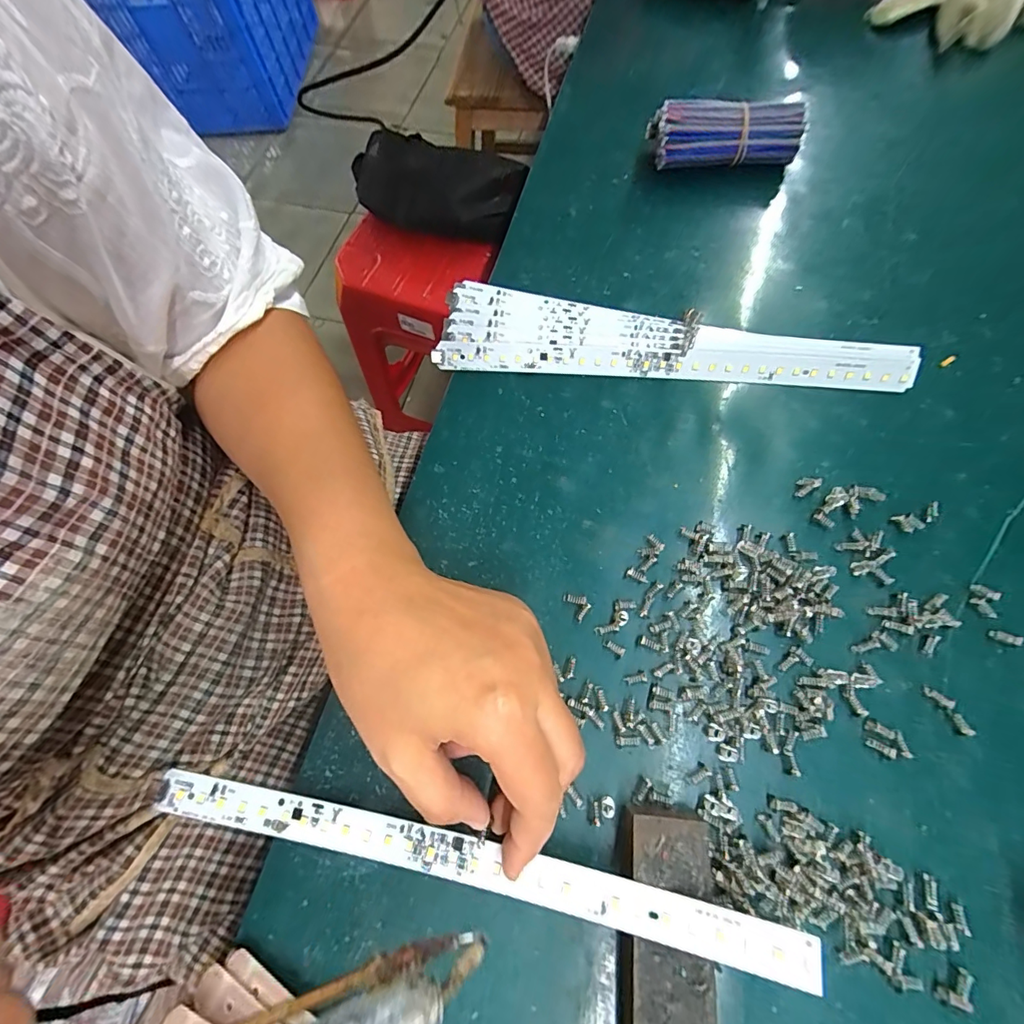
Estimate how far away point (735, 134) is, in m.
0.325
